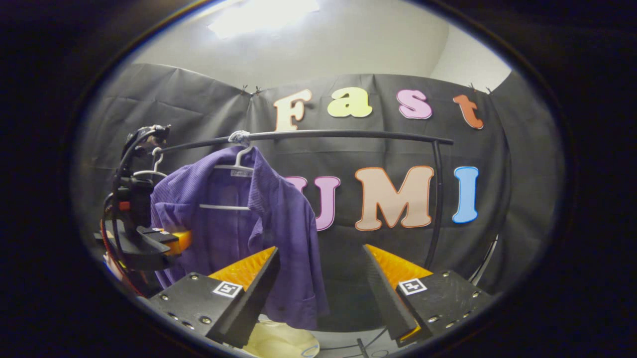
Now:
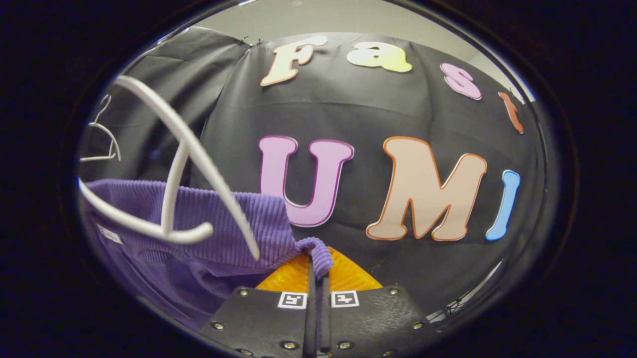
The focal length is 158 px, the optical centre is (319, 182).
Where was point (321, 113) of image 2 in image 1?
[317, 159]
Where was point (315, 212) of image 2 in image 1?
[323, 220]
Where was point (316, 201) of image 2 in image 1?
[323, 214]
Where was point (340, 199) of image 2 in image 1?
[337, 210]
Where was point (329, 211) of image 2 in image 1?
[331, 218]
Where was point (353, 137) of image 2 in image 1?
[338, 171]
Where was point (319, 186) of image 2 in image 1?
[323, 204]
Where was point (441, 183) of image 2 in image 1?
[396, 190]
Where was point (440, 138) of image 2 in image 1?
[393, 161]
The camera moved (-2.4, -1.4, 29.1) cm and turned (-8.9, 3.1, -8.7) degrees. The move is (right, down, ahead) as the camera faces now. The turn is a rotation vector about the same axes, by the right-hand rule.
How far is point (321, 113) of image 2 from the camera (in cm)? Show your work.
Match in image 1: (317, 159)
Lens distortion: too large to triangulate
Estimated depth ≈ 41.4 cm
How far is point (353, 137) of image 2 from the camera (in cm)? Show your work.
Match in image 1: (338, 171)
Lens distortion: too large to triangulate
Estimated depth ≈ 38.5 cm
